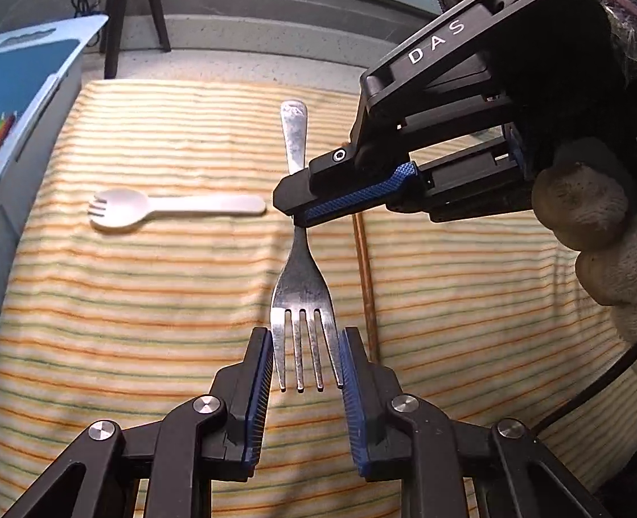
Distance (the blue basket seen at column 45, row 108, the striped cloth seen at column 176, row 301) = 6.7 inches.
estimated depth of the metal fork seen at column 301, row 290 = 5.4 inches.
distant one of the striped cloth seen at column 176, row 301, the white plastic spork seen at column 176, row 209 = The white plastic spork.
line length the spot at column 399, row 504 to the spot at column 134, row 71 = 18.5 inches.
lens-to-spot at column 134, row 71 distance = 13.0 inches.
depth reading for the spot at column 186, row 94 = 10.4 inches.
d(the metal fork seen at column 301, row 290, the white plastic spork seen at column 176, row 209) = 4.2 inches.
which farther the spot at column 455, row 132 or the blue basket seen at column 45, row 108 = The blue basket seen at column 45, row 108.
